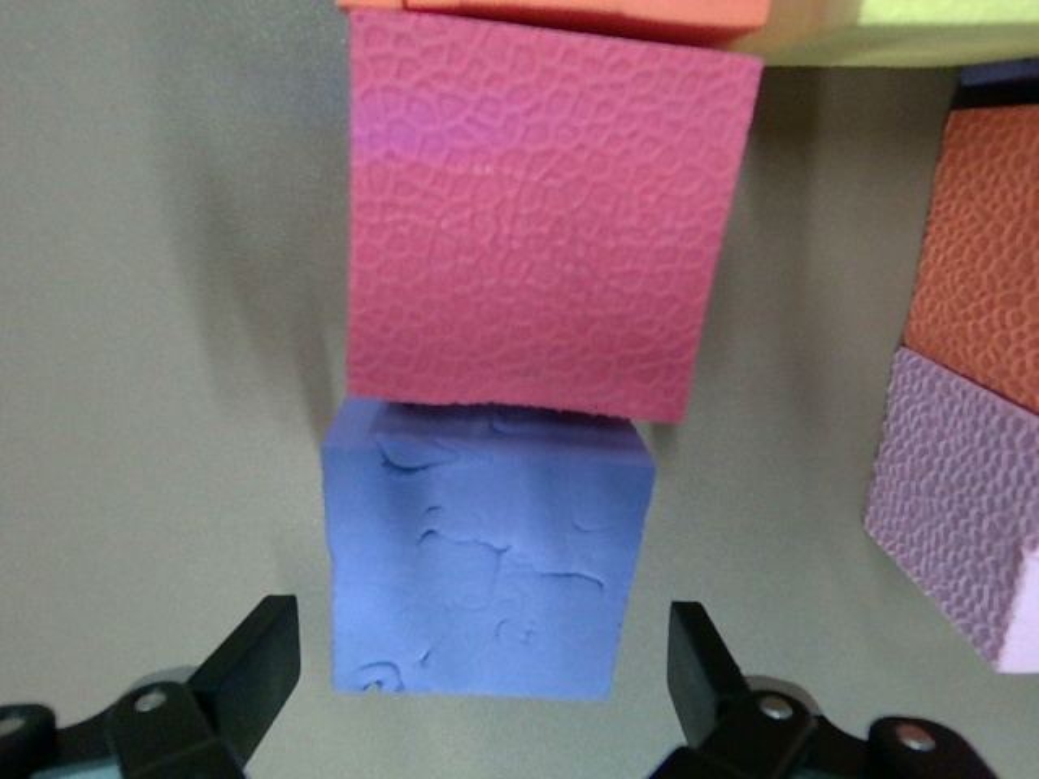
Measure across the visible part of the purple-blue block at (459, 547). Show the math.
Physical size ≈ 5.7 cm
Opposite edges: (328, 543), (636, 554)
Size in the image = √((636 - 328)² + (554 - 543)²) = 308 px
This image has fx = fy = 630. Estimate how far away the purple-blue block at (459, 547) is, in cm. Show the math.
Depth = focal length × physical size / size in the image = 630 × 5.7 / 308 = 11.7 cm
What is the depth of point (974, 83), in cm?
14.0
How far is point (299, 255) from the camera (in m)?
0.154
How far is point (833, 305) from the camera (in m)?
0.165
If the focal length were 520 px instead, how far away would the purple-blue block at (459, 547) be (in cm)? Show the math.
Depth = focal length × physical size / size in the image = 520 × 5.7 / 308 = 9.6 cm
